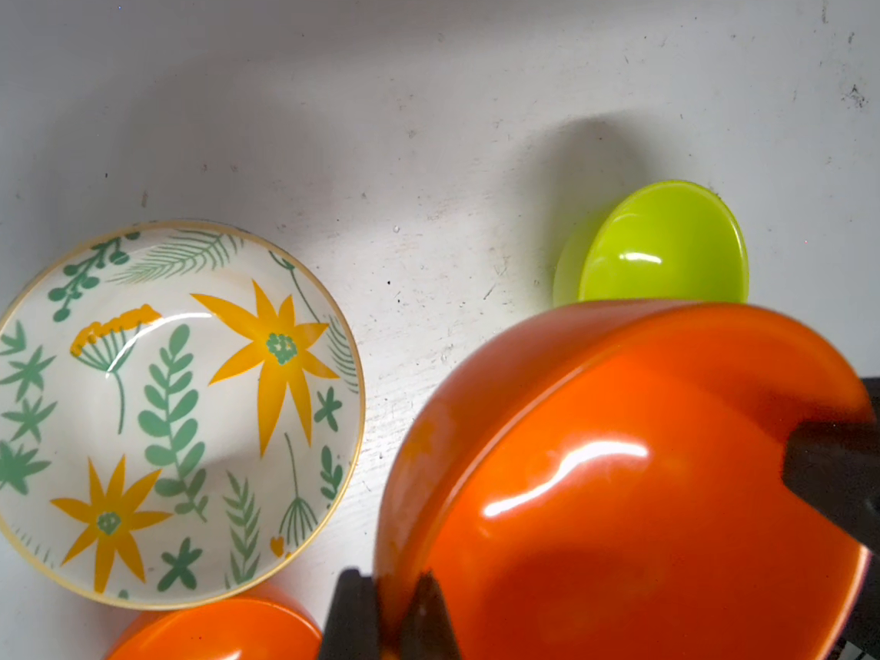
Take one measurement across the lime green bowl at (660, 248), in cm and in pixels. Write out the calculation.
True span ≈ 10.0 cm
Edges: (565, 244), (743, 241)
Span in pixels = √((743 − 565)² + (244 − 241)²) = 178 px
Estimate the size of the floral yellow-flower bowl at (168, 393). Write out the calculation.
True span ≈ 12.1 cm
Edges: (44, 272), (290, 558)
Span in pixels = √((290 − 44)² + (558 − 272)²) = 377 px
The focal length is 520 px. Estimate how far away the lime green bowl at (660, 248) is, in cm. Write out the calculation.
Depth = focal length × true span ÷ span in pixels = 520 × 10.0 ÷ 178 = 29.2 cm
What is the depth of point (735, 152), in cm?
34.7
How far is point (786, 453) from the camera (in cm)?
11.3
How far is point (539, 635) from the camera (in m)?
0.137
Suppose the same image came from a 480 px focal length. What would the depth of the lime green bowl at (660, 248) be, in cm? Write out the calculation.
Depth = focal length × true span ÷ span in pixels = 480 × 10.0 ÷ 178 = 27.0 cm
